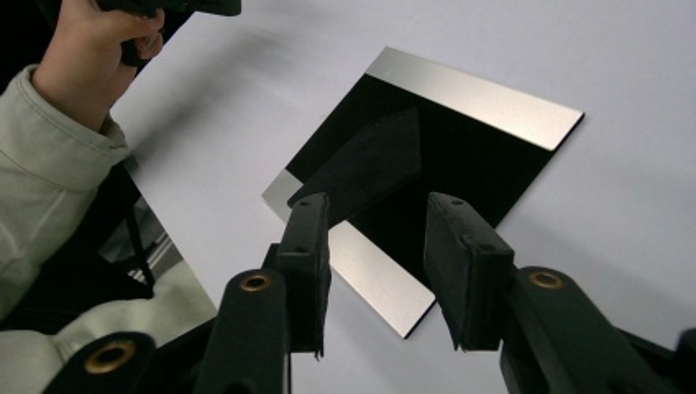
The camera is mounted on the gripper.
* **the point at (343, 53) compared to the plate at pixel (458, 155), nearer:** The plate at pixel (458, 155)
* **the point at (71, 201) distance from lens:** 0.370 m
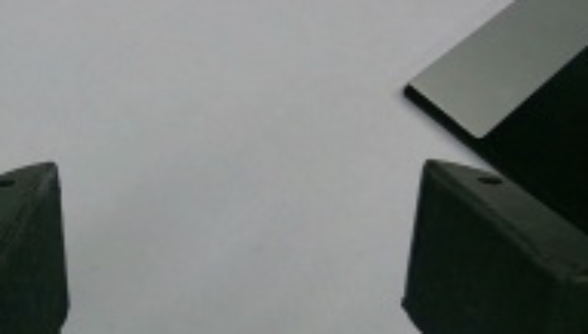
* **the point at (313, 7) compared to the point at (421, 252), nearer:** The point at (421, 252)
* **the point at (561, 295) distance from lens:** 0.080 m
